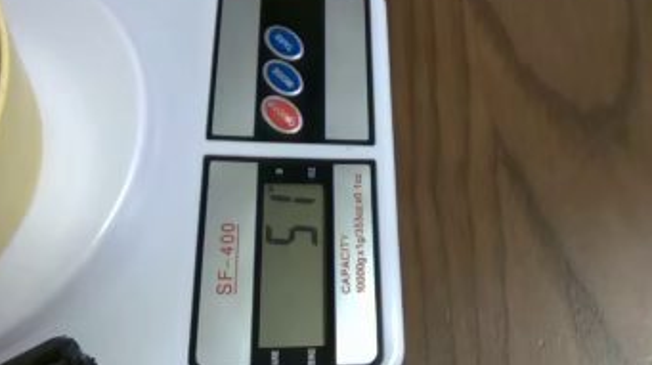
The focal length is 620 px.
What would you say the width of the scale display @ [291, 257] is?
2.0 cm

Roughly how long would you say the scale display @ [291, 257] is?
5.1 cm

